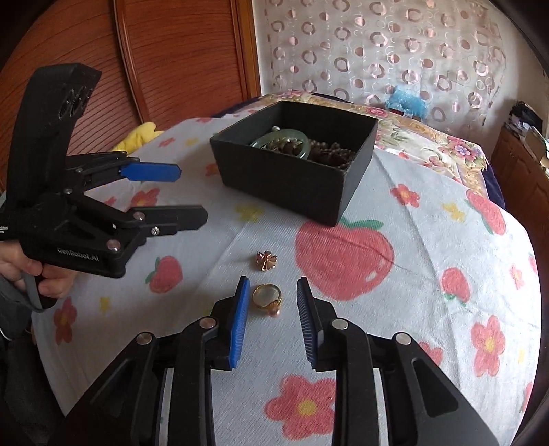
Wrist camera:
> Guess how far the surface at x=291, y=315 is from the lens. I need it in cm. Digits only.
12.9
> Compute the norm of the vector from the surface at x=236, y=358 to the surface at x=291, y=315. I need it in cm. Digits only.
6.5
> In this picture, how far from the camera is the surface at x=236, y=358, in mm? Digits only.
69
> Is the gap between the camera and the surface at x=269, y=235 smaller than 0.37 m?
Yes.
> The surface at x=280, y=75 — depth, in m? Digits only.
1.754
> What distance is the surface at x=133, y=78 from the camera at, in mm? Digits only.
535
